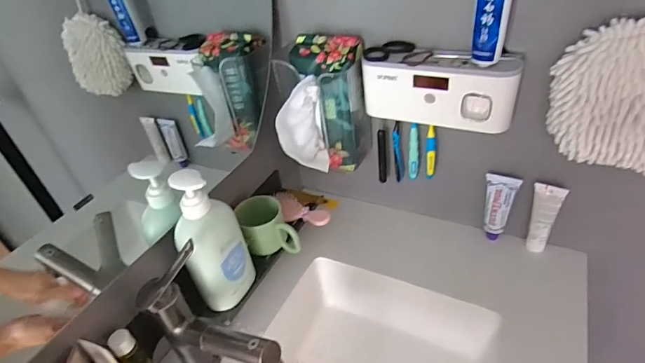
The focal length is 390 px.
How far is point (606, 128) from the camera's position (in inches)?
18.59

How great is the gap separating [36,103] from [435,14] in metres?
1.370

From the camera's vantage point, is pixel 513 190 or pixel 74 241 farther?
pixel 74 241

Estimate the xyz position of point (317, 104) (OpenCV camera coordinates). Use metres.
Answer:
(-0.008, -0.123, 0.627)

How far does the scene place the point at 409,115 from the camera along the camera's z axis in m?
0.602

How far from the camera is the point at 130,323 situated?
0.530 m

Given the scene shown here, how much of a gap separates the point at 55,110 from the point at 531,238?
1.609 metres

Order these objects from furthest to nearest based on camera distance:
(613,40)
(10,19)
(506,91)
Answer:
(10,19) → (506,91) → (613,40)

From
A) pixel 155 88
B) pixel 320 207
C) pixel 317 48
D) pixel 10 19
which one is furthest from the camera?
pixel 10 19

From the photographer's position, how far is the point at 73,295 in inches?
24.75

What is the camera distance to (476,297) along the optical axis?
69.7cm

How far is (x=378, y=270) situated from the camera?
2.492ft

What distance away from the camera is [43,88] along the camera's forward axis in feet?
4.587

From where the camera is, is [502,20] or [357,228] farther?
[357,228]

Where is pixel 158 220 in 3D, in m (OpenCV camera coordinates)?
(-0.225, 0.054, 0.541)

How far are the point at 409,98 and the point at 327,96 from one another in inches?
4.86

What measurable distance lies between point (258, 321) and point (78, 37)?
0.739 meters

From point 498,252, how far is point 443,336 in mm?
198

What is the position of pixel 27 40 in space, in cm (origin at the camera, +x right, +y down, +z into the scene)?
(-97.8, -46.6, 130.3)

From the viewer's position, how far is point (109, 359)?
1.551 ft

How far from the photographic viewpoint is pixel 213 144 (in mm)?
712

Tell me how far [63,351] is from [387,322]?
47.8 cm

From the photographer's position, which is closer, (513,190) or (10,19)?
(513,190)
